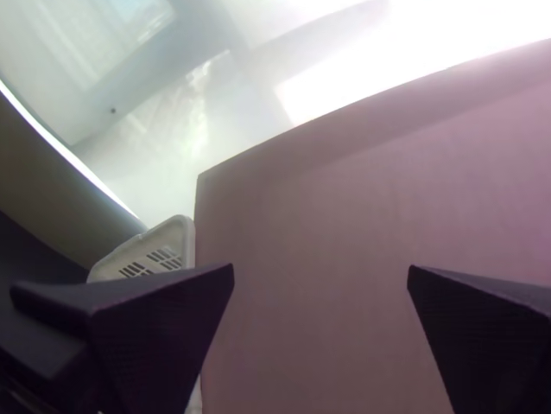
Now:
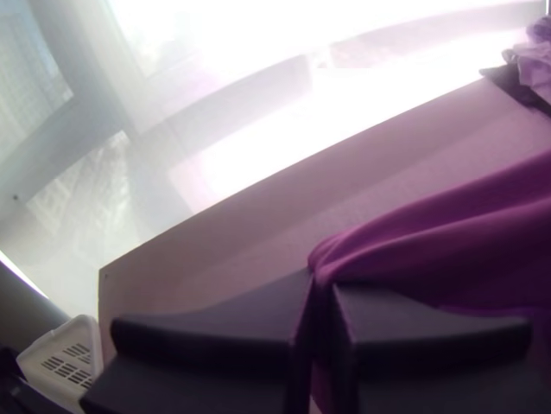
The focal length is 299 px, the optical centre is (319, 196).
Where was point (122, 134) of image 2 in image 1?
[227, 53]
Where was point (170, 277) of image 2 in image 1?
[274, 178]
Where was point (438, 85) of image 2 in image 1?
[530, 32]
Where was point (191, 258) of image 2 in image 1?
[297, 162]
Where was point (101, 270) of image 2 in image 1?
[200, 175]
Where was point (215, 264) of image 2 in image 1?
[321, 166]
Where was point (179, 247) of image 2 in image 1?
[284, 153]
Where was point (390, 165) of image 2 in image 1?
[488, 95]
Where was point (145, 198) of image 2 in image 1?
[248, 112]
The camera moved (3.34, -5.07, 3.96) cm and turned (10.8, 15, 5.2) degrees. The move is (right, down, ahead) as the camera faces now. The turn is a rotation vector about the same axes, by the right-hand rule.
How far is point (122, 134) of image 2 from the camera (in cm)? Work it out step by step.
Match in image 1: (227, 53)
Lens distortion: too large to triangulate
Depth by eye ≈ 44.9 cm
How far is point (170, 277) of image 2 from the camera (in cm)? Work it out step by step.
Match in image 1: (274, 178)
Lens distortion: too large to triangulate
Depth by eye ≈ 39.6 cm
